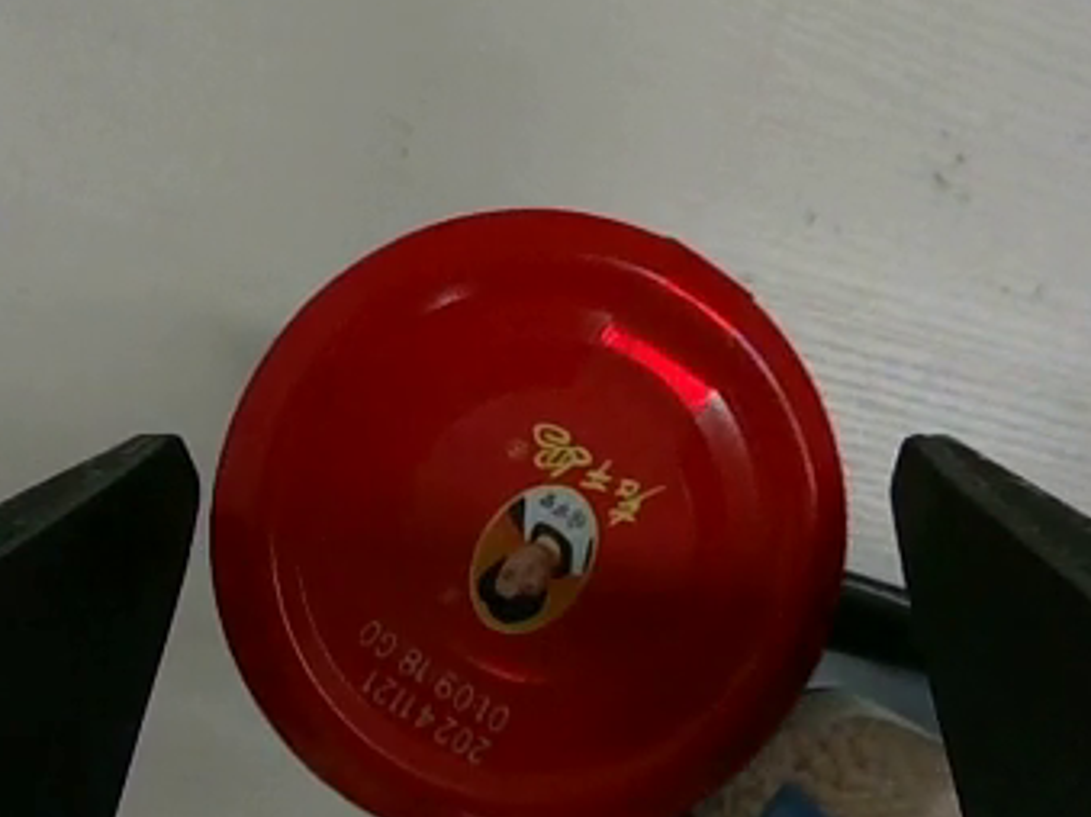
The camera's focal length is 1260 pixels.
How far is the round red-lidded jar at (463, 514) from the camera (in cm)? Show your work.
Actual size ≈ 6.5 cm
Edge pixels: (223, 454), (831, 606)
Size in pixels = √((831 − 223)² + (606 − 454)²) = 627 px
Distance from the camera = focal length × actual size / size in pixels = 1260 × 6.5 / 627 = 13.1 cm
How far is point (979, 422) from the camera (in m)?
0.276
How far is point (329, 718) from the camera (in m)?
0.123
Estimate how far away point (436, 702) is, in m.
0.125
